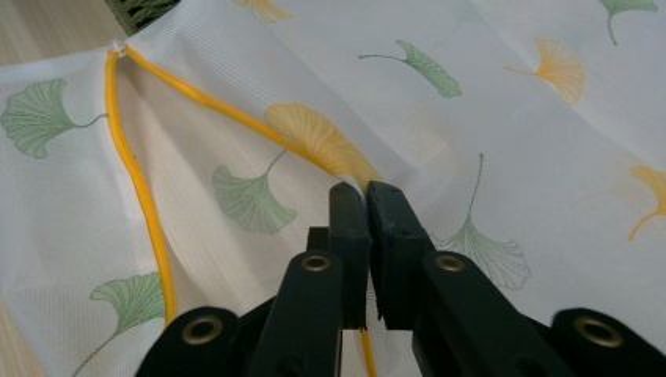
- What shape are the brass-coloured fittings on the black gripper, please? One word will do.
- Round
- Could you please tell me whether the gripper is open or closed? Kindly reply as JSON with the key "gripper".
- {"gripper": "closed"}
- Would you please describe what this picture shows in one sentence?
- A black robotic gripper is pinching the yellow edging of a white, leaf-printed fabric item that lies over a light wooden surface.
- Estimate depth: pixel (x=658, y=187).
- approx. 21.0cm
